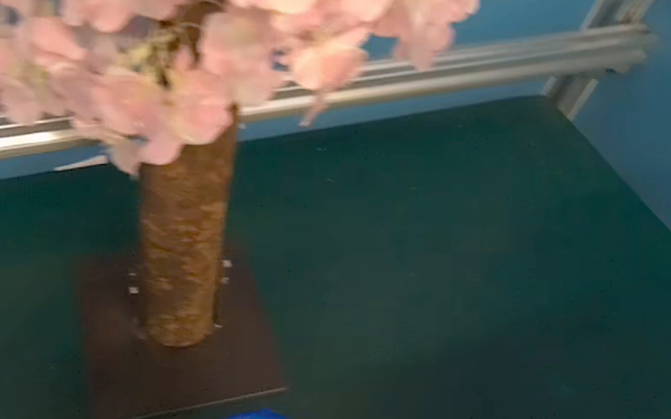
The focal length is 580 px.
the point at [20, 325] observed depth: 39.5 cm
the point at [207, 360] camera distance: 41.5 cm
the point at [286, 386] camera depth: 42.1 cm
